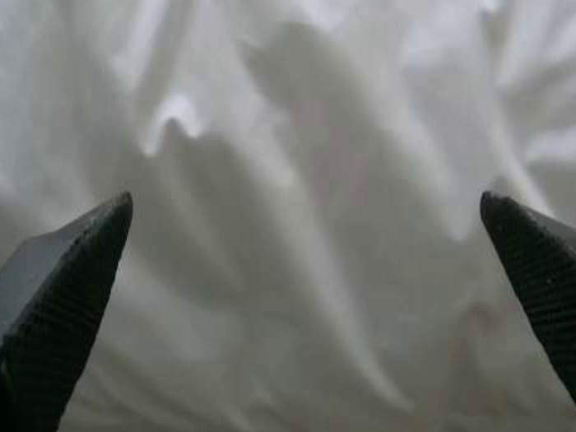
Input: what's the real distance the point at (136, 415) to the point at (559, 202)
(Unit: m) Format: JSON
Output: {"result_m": 0.237}
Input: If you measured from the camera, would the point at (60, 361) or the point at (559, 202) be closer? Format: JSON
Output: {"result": "point at (60, 361)"}
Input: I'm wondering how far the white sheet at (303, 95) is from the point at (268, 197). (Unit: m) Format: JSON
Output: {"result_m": 0.042}
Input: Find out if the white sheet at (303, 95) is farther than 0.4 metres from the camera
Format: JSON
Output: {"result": false}
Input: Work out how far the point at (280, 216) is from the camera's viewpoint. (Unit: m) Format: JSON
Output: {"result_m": 0.201}
